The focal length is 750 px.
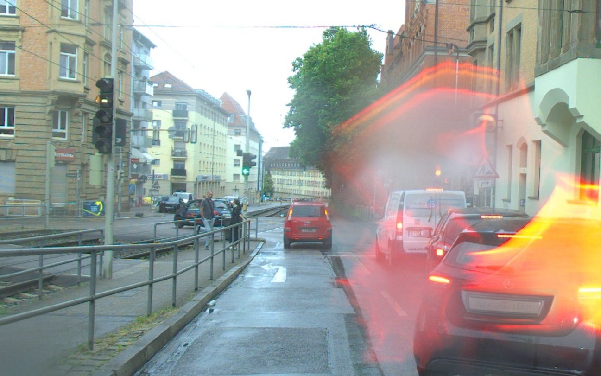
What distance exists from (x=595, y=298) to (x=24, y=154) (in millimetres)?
48173

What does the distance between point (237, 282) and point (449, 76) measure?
42.1 m

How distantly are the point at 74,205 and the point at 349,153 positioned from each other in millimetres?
35781

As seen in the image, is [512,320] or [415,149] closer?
[512,320]

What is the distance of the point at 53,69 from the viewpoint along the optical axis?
159 feet

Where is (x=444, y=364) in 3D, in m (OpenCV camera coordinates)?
(1.11, 1.30, 5.70)

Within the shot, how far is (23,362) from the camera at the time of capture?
19.6ft

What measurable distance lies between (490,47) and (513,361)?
27.1 metres

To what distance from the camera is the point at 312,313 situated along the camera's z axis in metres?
10.3

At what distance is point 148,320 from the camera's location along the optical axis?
8.75 m

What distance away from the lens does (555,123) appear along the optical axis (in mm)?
20116

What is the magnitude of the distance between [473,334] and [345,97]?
2918 inches

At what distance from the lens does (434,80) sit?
5404cm

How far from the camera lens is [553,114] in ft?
65.0

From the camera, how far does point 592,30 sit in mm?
17170

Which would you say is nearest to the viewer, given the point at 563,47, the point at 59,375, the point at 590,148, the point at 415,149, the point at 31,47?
the point at 59,375

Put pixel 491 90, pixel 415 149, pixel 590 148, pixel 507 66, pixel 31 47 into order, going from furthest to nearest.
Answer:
pixel 415 149, pixel 31 47, pixel 491 90, pixel 507 66, pixel 590 148

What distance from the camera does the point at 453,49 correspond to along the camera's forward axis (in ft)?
176

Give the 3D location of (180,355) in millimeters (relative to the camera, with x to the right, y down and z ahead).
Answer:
(-1168, 1554, 7340)

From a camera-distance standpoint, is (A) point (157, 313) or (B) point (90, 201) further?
(B) point (90, 201)

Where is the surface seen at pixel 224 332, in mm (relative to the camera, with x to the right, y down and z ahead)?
(-874, 1594, 8709)

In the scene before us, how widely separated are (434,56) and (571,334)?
50.4 m

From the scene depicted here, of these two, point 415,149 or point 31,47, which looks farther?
point 415,149
